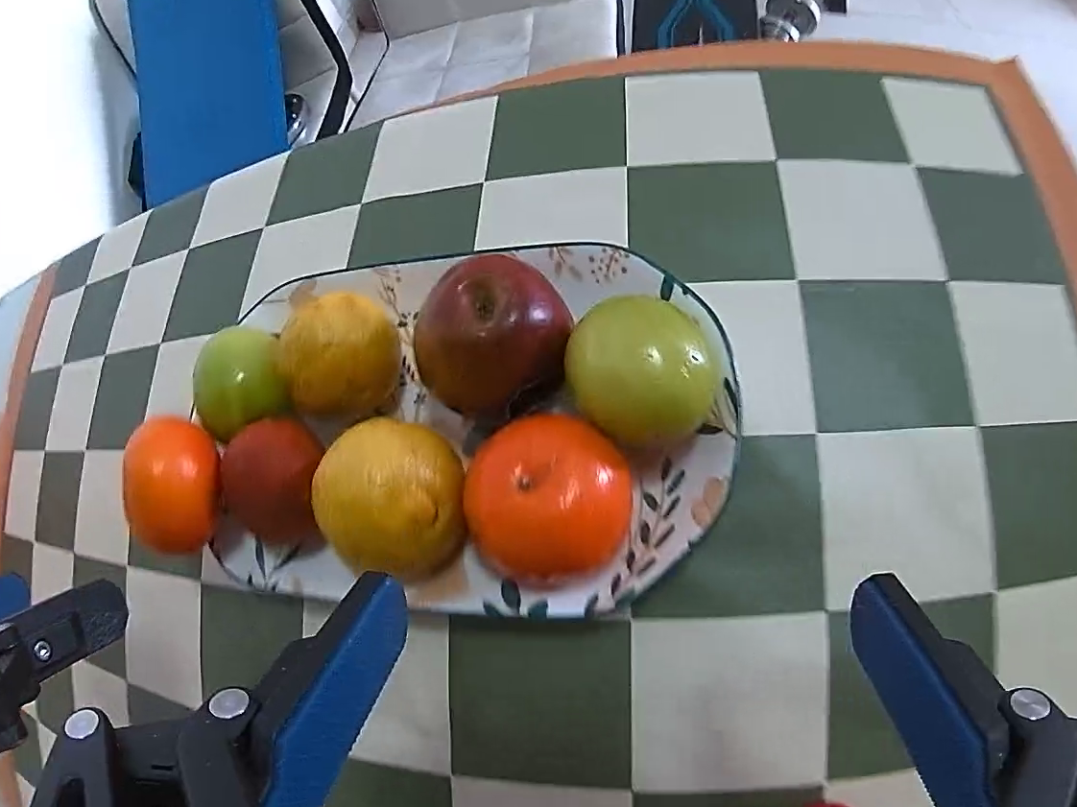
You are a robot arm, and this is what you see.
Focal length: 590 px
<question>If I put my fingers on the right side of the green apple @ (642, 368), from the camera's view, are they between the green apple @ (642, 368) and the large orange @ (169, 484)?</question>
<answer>no</answer>
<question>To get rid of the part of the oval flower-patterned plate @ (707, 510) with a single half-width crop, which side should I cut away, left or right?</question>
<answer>right</answer>
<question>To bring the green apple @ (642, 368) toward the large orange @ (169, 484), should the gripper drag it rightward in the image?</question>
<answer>no</answer>
